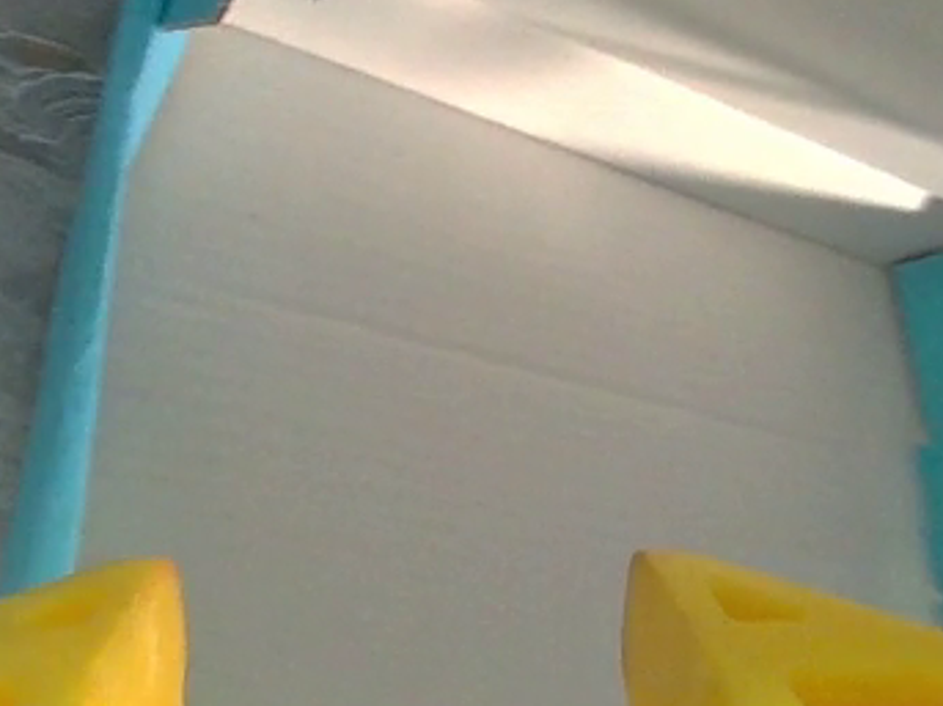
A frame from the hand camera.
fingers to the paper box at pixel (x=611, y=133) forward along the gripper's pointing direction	5.3in.
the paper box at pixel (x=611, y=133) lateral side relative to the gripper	Right.
